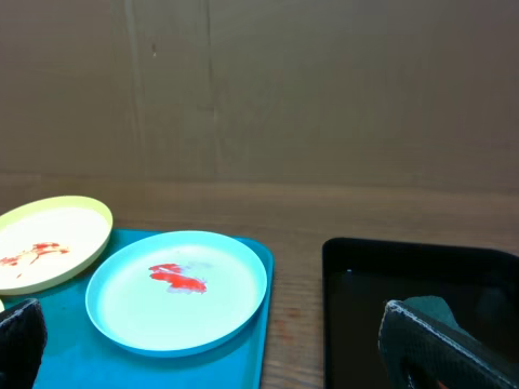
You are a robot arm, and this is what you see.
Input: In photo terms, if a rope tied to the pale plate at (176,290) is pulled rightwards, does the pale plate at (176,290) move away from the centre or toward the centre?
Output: toward the centre
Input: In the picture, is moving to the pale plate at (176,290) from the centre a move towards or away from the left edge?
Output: towards
